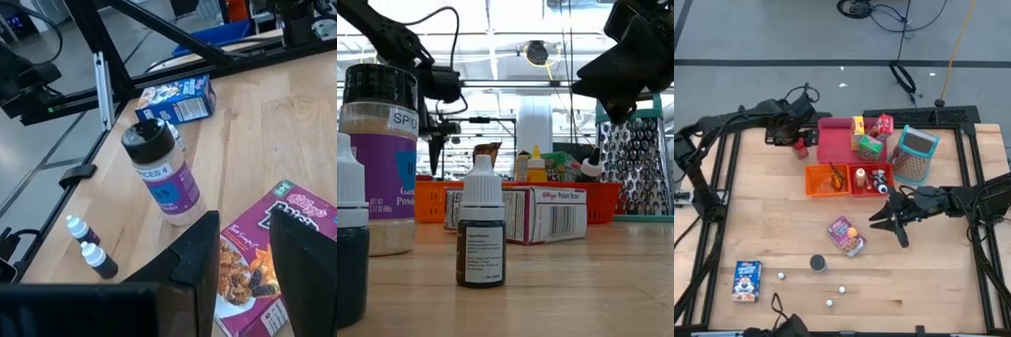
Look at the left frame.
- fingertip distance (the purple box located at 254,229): 136 mm
